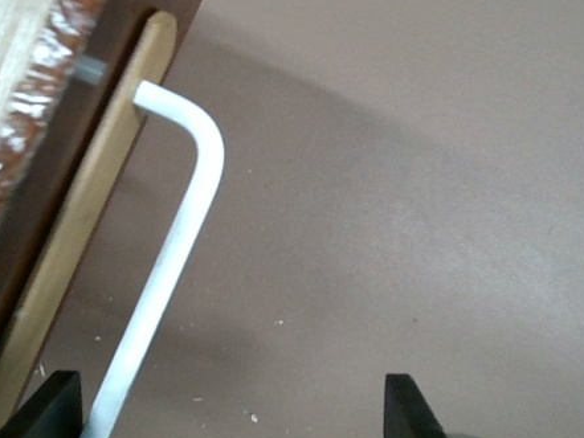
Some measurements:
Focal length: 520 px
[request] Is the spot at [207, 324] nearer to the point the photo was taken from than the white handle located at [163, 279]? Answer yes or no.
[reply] No
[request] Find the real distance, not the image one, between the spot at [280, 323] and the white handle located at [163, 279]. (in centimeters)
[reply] The actual distance between the spot at [280, 323] and the white handle located at [163, 279] is close to 15.9 centimeters.
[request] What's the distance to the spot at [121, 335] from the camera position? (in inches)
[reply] Measured from the camera, the spot at [121, 335] is 11.0 inches away.
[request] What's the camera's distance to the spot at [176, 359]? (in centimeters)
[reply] The spot at [176, 359] lies at roughly 28.1 centimeters from the camera.
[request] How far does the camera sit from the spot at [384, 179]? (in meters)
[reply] The estimated depth of the spot at [384, 179] from the camera is 0.294 meters.
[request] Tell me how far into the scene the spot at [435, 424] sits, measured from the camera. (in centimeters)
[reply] The spot at [435, 424] lies at roughly 12.4 centimeters from the camera.
